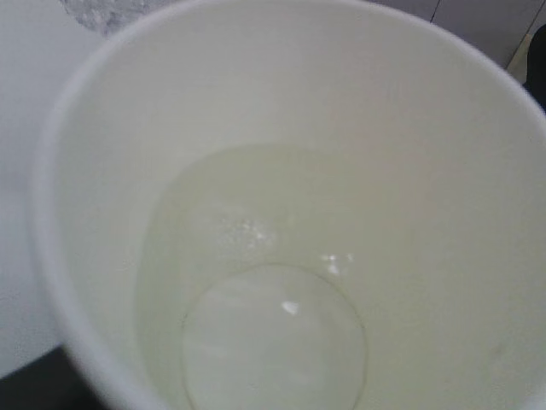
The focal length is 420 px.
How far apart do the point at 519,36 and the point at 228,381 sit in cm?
200.7

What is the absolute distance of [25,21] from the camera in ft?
1.24

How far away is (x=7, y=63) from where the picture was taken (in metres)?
0.34

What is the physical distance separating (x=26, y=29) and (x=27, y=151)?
0.529ft

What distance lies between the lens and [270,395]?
0.19m

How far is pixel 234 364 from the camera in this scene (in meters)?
0.20

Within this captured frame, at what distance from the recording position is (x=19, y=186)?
0.836 feet

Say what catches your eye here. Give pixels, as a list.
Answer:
- water (255,290)
- cup (281,128)

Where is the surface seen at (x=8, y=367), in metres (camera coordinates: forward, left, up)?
(0.186, 0.116, -0.078)

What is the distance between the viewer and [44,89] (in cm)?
32.0

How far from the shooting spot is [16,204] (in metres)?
0.25

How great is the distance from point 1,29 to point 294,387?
1.242 feet

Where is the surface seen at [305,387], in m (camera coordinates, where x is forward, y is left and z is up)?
(0.194, -0.015, -0.090)

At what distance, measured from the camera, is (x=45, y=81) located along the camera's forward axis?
327mm
